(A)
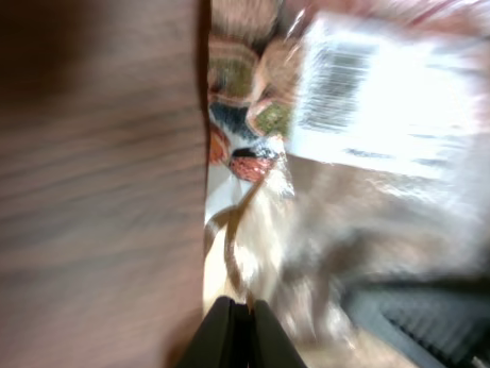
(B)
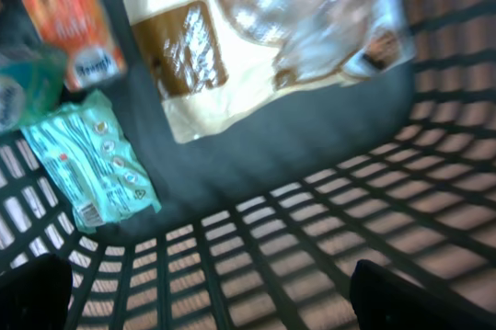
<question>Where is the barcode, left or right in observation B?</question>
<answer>Left</answer>
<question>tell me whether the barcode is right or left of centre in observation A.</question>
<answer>Right</answer>
